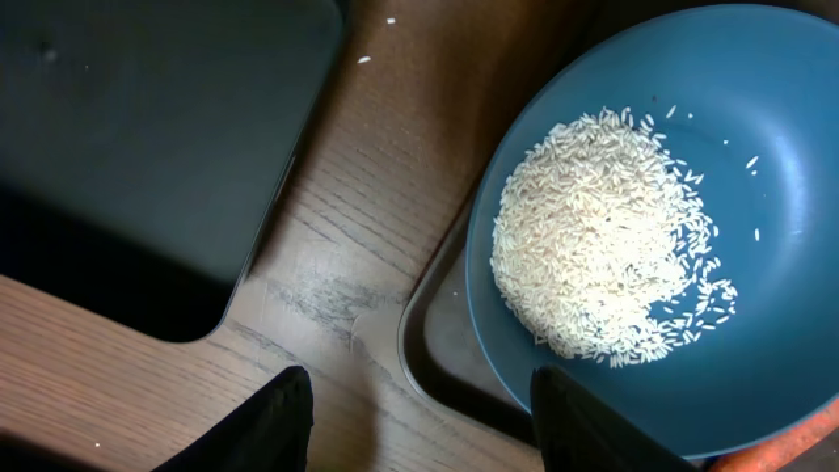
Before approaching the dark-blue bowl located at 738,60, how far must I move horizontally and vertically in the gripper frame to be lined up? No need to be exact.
Right: 14 cm and up: 6 cm.
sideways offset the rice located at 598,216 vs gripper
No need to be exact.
Right: 9 cm.
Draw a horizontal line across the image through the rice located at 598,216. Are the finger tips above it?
No.
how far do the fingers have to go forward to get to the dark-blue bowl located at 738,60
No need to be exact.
13 cm.
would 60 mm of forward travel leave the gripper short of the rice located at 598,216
Yes.
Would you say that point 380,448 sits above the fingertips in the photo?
No.
